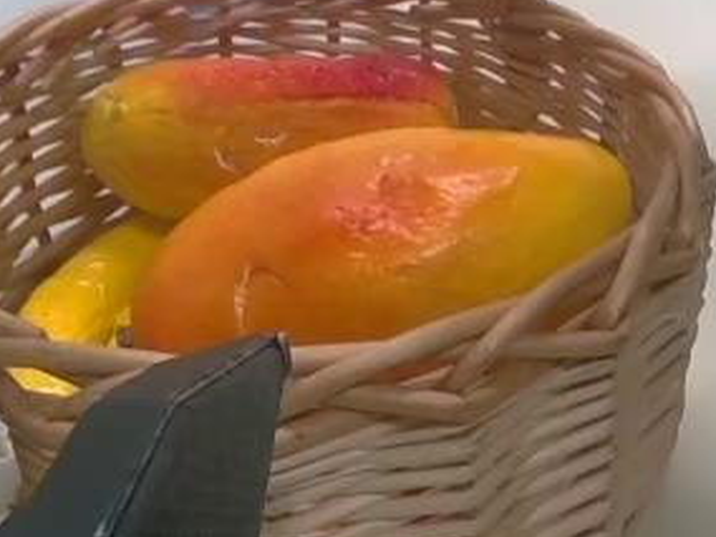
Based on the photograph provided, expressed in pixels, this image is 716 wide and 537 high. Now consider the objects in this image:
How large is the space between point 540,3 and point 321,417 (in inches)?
6.47

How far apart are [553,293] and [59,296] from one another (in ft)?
0.490

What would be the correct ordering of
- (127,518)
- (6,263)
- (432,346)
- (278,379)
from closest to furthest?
(127,518) < (278,379) < (432,346) < (6,263)

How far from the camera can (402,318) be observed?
0.647ft

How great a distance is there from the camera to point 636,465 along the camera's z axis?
19.1cm

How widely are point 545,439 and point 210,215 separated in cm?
9.7

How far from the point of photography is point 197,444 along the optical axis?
0.260 ft

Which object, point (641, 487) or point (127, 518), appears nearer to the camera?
point (127, 518)

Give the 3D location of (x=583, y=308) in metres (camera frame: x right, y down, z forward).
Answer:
(0.039, 0.007, 0.169)

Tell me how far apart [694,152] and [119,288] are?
0.154 m

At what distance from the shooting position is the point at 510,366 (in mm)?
162

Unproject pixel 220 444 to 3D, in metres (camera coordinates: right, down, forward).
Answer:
(-0.011, 0.015, 0.084)

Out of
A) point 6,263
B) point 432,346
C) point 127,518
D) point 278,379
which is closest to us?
point 127,518

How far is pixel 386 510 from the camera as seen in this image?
17.1 centimetres

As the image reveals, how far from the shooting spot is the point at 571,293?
6.49 inches

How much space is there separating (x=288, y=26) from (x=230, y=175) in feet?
0.200

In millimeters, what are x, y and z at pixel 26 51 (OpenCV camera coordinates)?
(-85, -56, 275)

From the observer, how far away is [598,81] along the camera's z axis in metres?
0.269

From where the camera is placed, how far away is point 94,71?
0.955 ft

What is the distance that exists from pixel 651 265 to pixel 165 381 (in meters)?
0.108

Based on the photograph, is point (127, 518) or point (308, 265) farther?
point (308, 265)

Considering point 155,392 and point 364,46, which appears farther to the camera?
point 364,46

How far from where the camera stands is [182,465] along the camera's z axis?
0.076 metres
